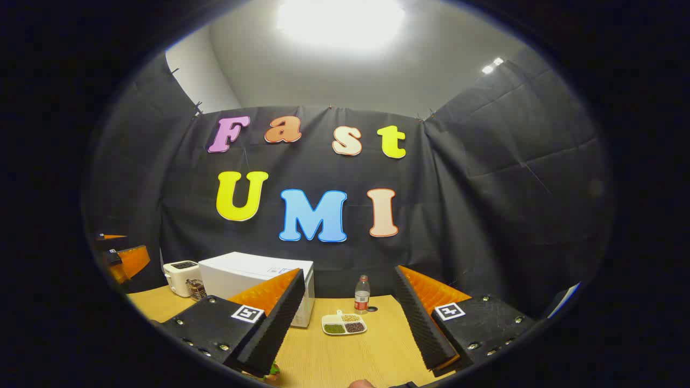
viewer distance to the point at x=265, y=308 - 7.3 cm
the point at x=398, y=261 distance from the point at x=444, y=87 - 256.3 cm
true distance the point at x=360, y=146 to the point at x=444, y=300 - 105.6 cm
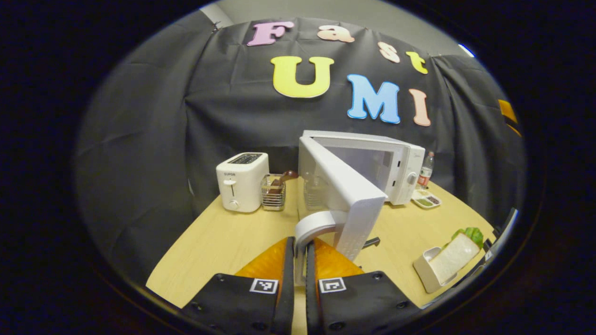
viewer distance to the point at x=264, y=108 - 71.8 cm
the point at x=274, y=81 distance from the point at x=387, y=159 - 69.4 cm
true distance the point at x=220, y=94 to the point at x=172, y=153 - 44.6 cm
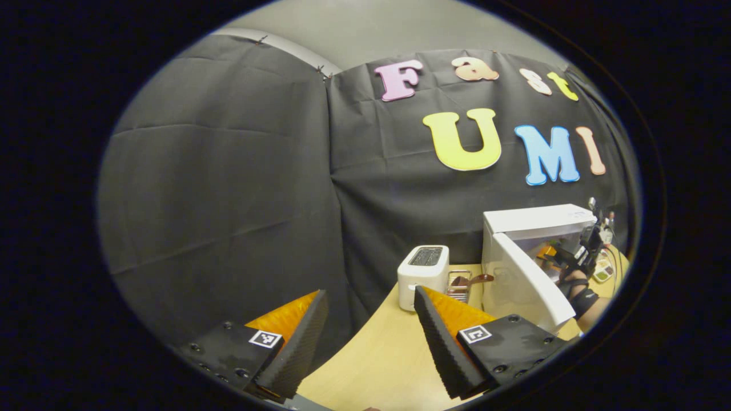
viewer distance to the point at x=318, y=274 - 74.8 cm
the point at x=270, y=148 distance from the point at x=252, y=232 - 36.7 cm
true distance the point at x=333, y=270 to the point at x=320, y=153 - 65.7 cm
